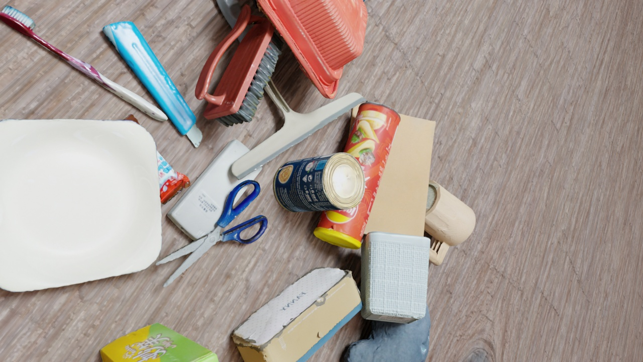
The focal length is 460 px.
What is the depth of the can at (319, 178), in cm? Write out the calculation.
Edges: (273, 186), (364, 179)
True size parallel to the image plane ≈ 12.4 cm
Size in pixels = √((364 − 273)² + (186 − 179)²) = 91 px
Depth = focal length × true size ÷ size in pixels = 460 × 12.4 ÷ 91 = 62.7 cm
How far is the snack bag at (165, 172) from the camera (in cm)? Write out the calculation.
Edges: (131, 114), (170, 200)
True size parallel to the image plane ≈ 10.7 cm
Size in pixels = √((170 − 131)² + (200 − 114)²) = 94 px
Depth = focal length × true size ÷ size in pixels = 460 × 10.7 ÷ 94 = 52.4 cm
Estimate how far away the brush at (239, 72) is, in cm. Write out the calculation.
Edges: (259, 16), (209, 119)
True size parallel to the image plane ≈ 13.7 cm
Size in pixels = √((259 − 209)² + (119 − 16)²) = 114 px
Depth = focal length × true size ÷ size in pixels = 460 × 13.7 ÷ 114 = 55.3 cm
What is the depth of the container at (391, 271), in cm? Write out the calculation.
Edges: (396, 234), (396, 323)
True size parallel to the image plane ≈ 12.7 cm
Size in pixels = 323 − 234 = 89 px
Depth = focal length × true size ÷ size in pixels = 460 × 12.7 ÷ 89 = 65.6 cm
